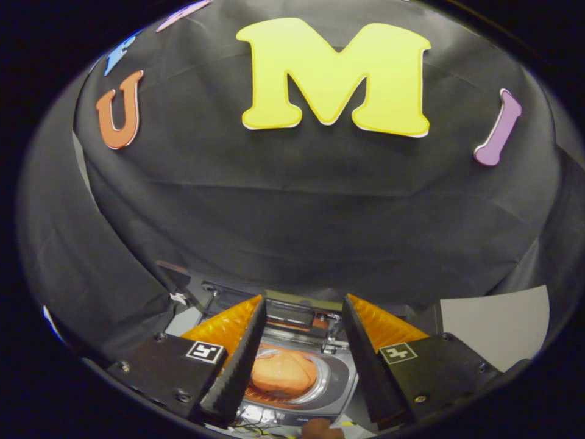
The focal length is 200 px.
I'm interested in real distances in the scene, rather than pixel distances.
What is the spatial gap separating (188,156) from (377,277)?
28.75 inches

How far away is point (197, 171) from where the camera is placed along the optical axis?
444mm

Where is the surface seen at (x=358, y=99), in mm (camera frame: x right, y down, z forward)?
(106, -237, 260)

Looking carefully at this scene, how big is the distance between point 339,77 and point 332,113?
81 millimetres

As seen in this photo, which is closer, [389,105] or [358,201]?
[389,105]

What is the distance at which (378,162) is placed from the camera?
13.60 inches

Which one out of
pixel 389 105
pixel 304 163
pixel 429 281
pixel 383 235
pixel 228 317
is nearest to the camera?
pixel 228 317

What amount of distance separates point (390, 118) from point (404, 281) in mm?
635

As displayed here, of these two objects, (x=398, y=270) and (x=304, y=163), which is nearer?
(x=304, y=163)

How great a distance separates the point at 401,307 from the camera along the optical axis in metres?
0.735

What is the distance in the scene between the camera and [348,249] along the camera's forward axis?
0.548 meters

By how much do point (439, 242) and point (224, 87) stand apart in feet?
2.293

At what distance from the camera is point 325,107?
0.928ft

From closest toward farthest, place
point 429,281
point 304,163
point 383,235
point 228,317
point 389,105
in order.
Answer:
point 228,317, point 389,105, point 304,163, point 383,235, point 429,281

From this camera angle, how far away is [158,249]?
0.795 meters

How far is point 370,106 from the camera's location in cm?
26.4

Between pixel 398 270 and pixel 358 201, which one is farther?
pixel 398 270

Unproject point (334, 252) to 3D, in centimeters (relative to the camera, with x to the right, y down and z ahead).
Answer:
(12.4, 11.4, 57.3)

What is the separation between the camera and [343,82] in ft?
0.786

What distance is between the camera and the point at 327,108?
28.5 cm

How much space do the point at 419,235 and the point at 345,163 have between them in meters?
0.314

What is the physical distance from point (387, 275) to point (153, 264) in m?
1.102

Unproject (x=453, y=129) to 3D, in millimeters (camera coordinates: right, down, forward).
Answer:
(309, -207, 242)
